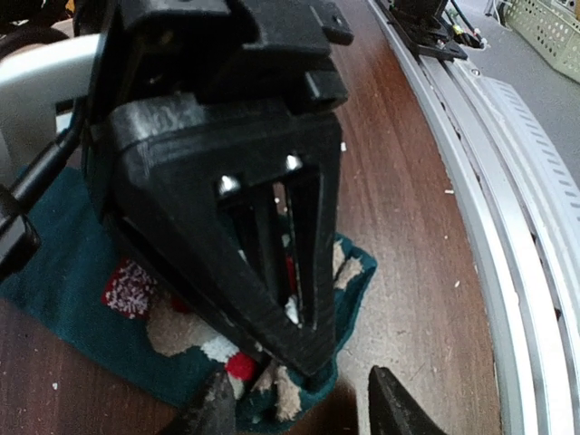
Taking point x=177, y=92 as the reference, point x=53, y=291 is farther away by 4.7 cm.
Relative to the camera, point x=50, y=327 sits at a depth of 10.0 cm.
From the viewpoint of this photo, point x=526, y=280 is 13.4 cm away.
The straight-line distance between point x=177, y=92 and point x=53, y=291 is 11.5 cm.
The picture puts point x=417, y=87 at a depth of 22.5 cm.
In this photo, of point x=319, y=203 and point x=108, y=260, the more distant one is point x=108, y=260.
